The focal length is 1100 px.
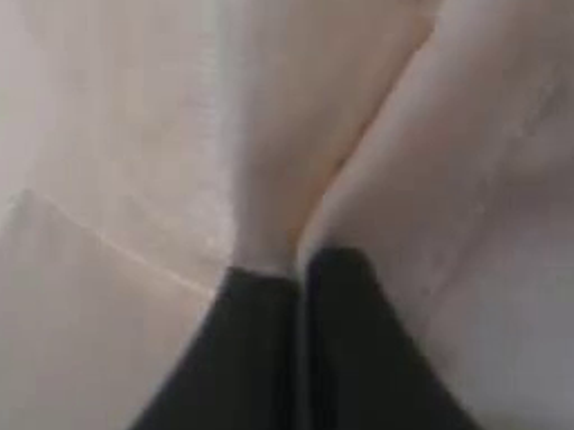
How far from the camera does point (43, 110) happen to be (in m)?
0.364

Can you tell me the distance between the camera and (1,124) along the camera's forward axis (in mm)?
369

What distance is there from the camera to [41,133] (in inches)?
14.40

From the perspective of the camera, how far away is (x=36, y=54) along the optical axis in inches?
14.25
